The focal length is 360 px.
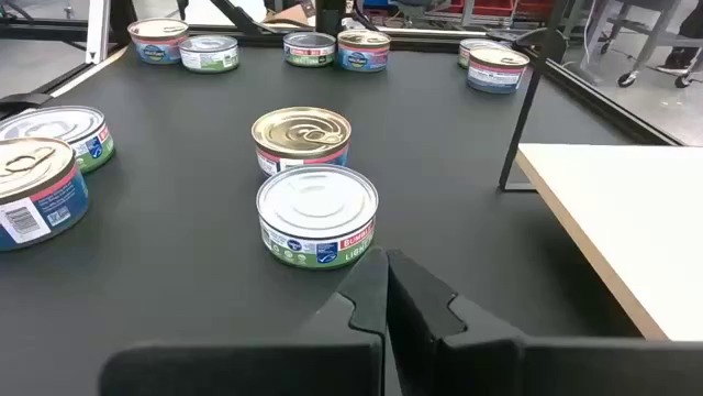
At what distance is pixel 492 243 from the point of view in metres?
0.275

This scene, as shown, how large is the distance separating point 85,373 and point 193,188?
0.528 feet

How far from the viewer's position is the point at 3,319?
0.672 ft

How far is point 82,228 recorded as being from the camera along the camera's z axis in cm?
26.5

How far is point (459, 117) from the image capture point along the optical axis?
0.455m

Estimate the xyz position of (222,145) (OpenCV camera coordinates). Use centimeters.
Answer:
(-13.8, -5.5, 36.9)

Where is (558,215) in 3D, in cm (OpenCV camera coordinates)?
(14.4, 1.2, 25.3)

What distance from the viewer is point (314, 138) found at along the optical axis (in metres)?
0.310

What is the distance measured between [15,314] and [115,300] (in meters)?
0.053

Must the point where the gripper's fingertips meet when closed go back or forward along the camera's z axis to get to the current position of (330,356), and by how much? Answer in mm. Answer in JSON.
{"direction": "back", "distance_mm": 74}

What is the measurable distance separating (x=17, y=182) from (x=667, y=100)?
12.626ft

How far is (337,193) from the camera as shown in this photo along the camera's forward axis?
10.17 inches

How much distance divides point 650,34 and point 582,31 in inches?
27.45

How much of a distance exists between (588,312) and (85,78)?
0.640m

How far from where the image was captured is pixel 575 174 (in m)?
0.278

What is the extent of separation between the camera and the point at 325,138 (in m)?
0.308

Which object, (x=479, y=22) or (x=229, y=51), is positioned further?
(x=479, y=22)

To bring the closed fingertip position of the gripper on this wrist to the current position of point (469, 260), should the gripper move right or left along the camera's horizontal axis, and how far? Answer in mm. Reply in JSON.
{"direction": "right", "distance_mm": 72}

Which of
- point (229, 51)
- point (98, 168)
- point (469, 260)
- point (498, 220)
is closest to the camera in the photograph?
point (469, 260)

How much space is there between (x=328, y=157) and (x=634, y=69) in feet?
13.002

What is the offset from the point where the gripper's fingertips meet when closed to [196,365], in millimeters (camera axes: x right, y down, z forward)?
(-26, -2, -74)

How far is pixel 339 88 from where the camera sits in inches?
20.10

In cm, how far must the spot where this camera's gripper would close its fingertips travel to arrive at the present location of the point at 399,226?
17.8

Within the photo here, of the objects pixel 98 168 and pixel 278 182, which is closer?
pixel 278 182

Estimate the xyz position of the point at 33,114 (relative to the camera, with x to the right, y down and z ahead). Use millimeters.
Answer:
(-302, -78, 331)

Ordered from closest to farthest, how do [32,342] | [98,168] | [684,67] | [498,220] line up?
[32,342]
[498,220]
[98,168]
[684,67]

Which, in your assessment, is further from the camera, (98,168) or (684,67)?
(684,67)
